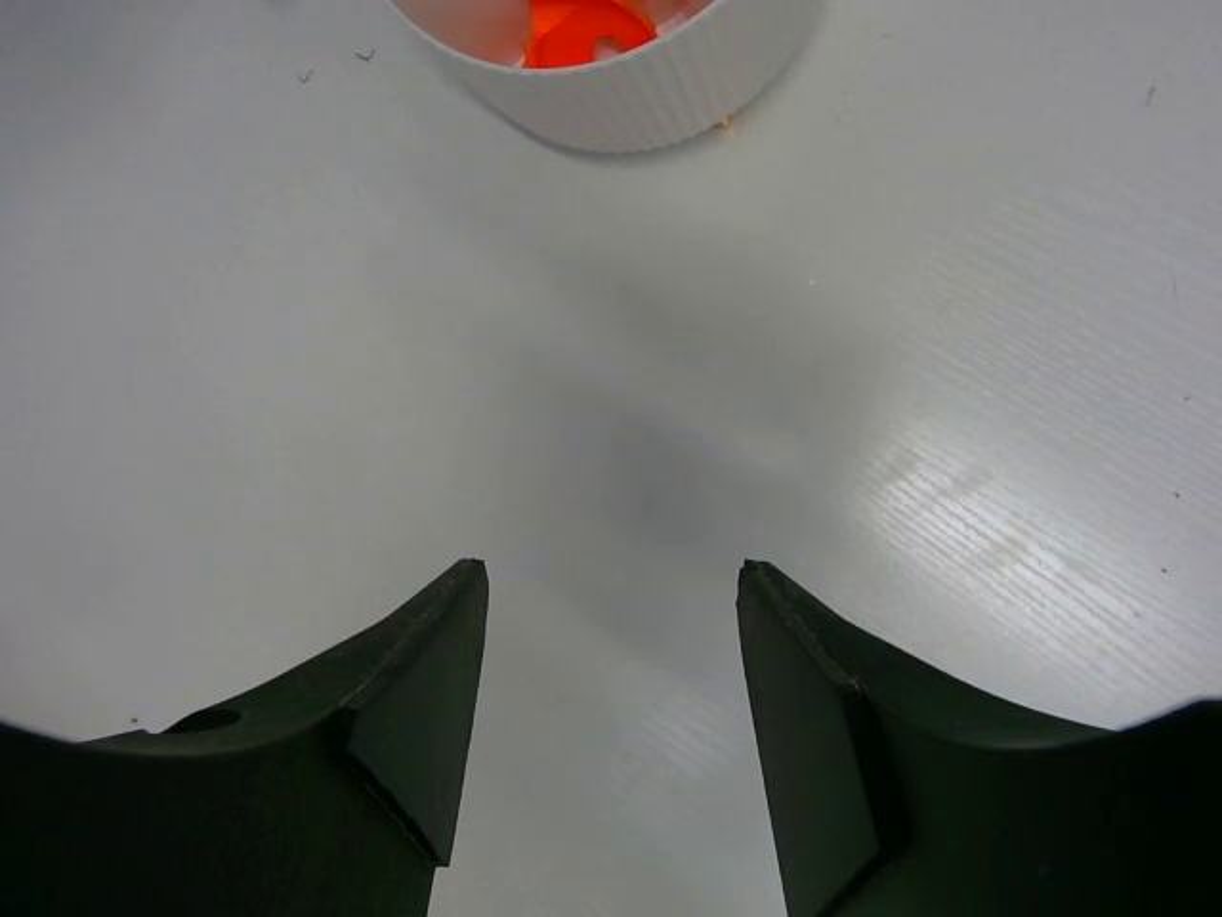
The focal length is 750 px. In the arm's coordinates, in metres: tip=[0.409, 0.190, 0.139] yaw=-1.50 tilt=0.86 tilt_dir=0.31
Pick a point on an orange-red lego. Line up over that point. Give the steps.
Orange-red lego: at (583, 27)
Going straight down, the gripper lands at: (719, 513)
Offset right in the image ~ -0.038 m
Offset up in the image ~ 0.169 m
Image right, in the arm's axes = (cos(yaw), sin(yaw)) = (cos(-1.50), sin(-1.50)) = (0.071, -0.997)
Image up, in the arm's axes = (-sin(yaw), cos(yaw)) = (0.997, 0.071)
Move = offset right * image right + offset up * image up = -0.038 * (0.071, -0.997) + 0.169 * (0.997, 0.071) = (0.166, 0.050) m
Goal = tip + move = (0.409, 0.190) + (0.166, 0.050) = (0.575, 0.240) m
Length of the move = sqrt(0.166**2 + 0.050**2) = 0.173 m
Lined up already (within 0.02 m)? 0.173 >= 0.02, so no
